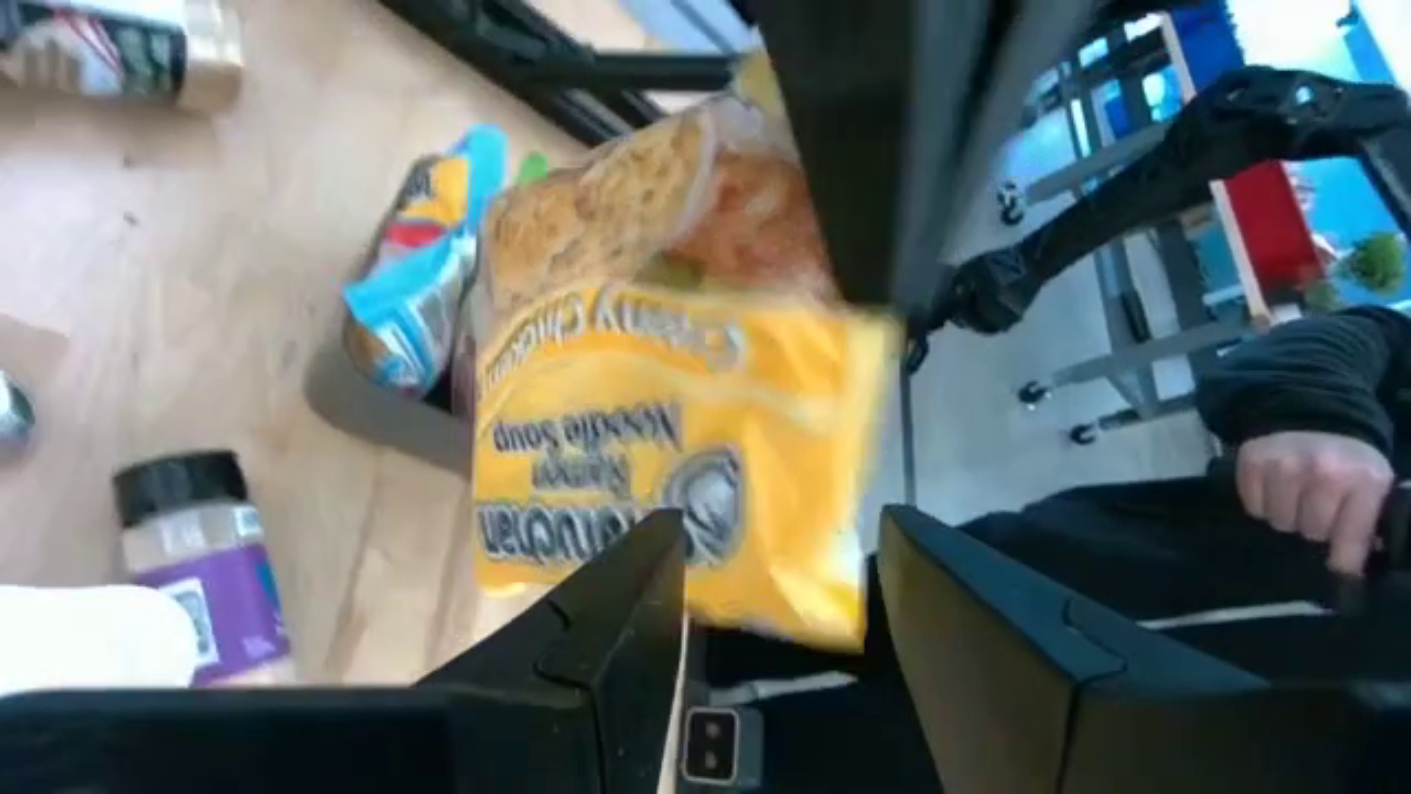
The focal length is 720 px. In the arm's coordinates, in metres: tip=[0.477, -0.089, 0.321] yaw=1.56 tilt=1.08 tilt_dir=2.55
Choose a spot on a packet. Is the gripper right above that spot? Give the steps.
Packet: pixel (660, 477)
Going straight down, the gripper lands at: (748, 537)
Error right in the image ≈ -0.003 m
Error up in the image ≈ 0.014 m
Image right, in the arm's axes = (cos(yaw), sin(yaw)) = (cos(1.56), sin(1.56)) = (0.011, 1.000)
Image up, in the arm's axes = (-sin(yaw), cos(yaw)) = (-1.000, 0.011)
Move = error right × image right + error up × image up = -0.003 × (0.011, 1.000) + 0.014 × (-1.000, 0.011) = (-0.014, -0.003) m
Target = tip + move = (0.477, -0.089) + (-0.014, -0.003) = (0.463, -0.092) m
Distance to move = √((-0.014)² + (-0.003)²) = 0.014 m
Lined up (within 0.02 m)? 0.014 < 0.02, so yes
